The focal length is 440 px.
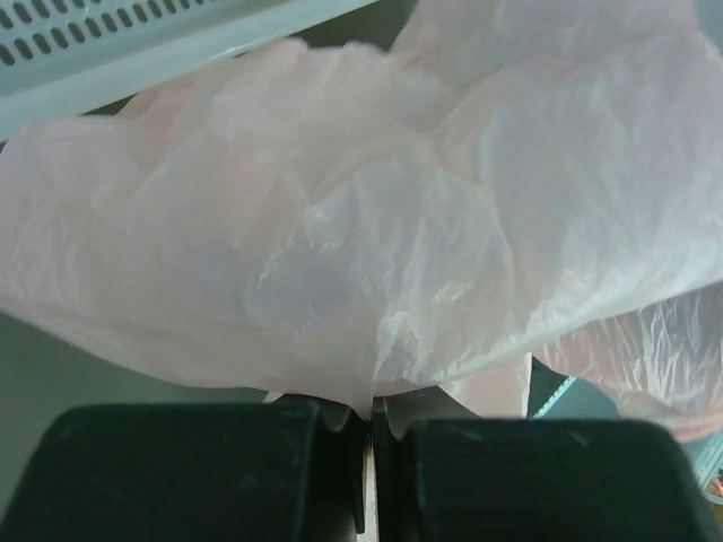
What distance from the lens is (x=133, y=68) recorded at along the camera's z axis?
0.634ft
